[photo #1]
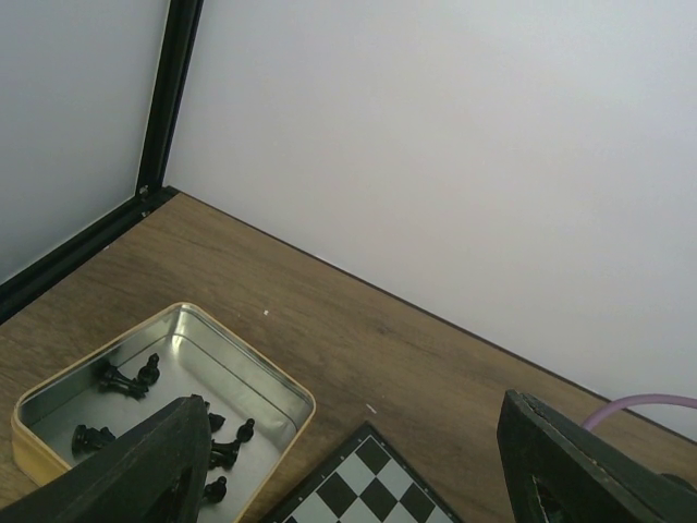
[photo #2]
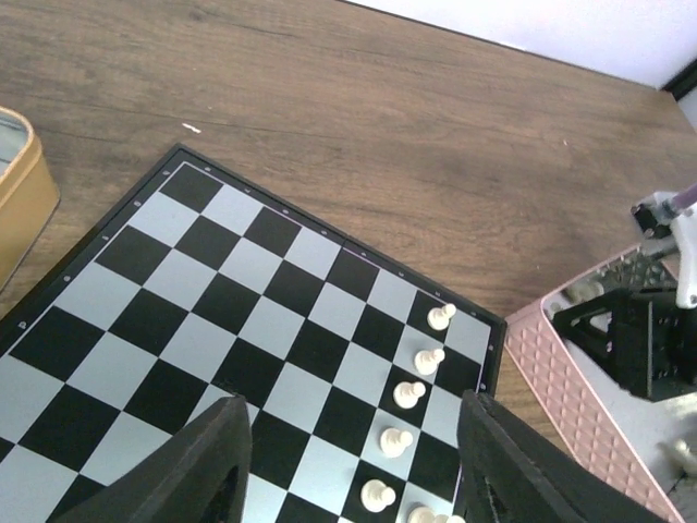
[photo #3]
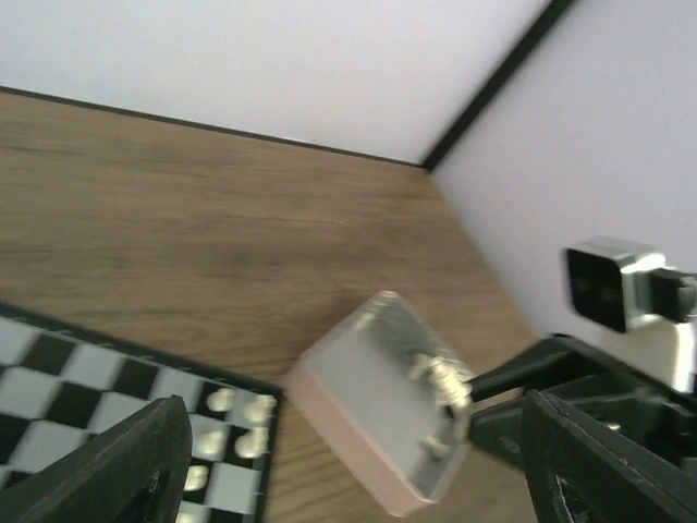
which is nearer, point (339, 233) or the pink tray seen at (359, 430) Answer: the pink tray seen at (359, 430)
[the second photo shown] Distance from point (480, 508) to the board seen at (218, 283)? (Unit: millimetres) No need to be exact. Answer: 218 millimeters
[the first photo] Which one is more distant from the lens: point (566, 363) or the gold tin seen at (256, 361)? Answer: point (566, 363)
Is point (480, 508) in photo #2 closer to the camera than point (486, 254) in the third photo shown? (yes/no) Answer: yes
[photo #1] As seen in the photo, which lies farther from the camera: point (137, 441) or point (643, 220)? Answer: point (643, 220)
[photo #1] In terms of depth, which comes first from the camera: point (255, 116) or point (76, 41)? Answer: point (76, 41)
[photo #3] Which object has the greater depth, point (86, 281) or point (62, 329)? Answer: point (86, 281)
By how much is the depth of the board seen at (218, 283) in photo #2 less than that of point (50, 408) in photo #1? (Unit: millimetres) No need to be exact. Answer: 81 millimeters
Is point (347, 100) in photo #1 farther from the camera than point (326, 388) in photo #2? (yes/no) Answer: yes
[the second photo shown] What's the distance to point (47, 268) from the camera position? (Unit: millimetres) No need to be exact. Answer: 253 millimeters
